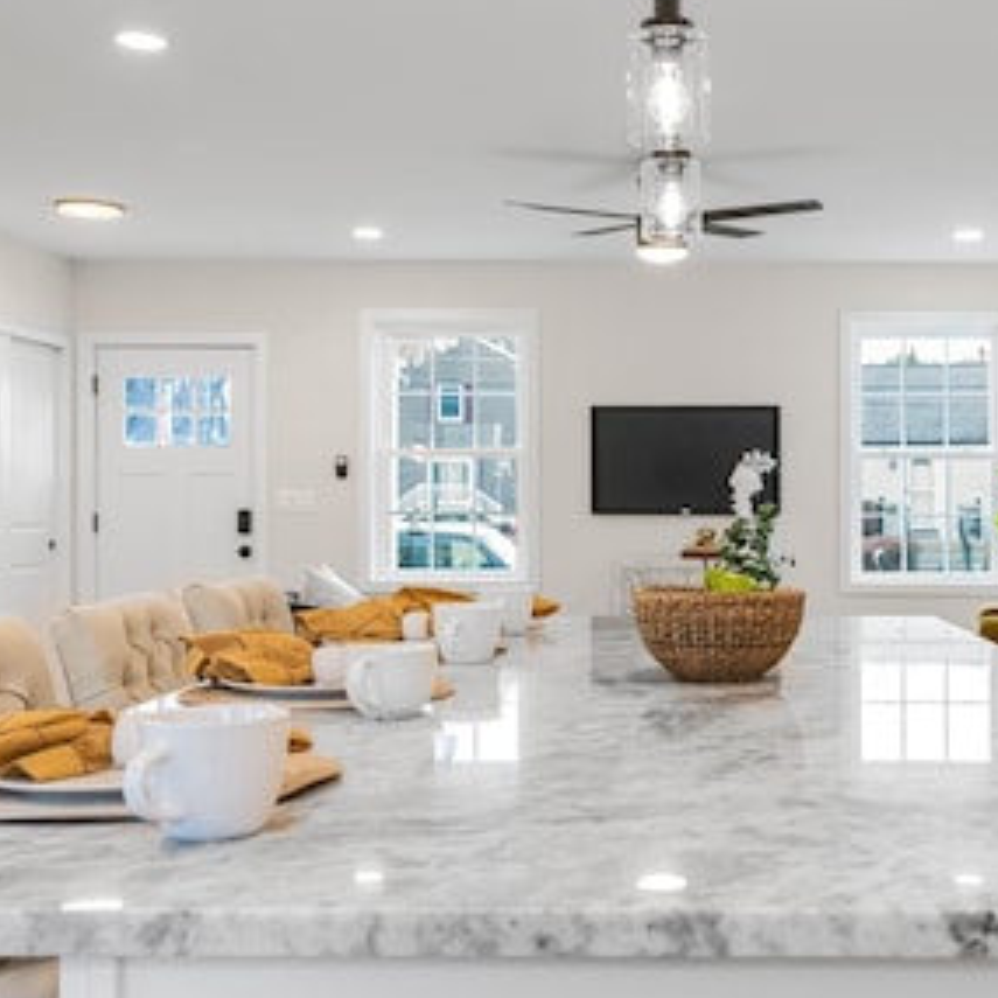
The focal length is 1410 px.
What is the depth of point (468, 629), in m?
2.18
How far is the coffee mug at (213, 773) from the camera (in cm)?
98.6
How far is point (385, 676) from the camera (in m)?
1.59
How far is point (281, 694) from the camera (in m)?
1.78
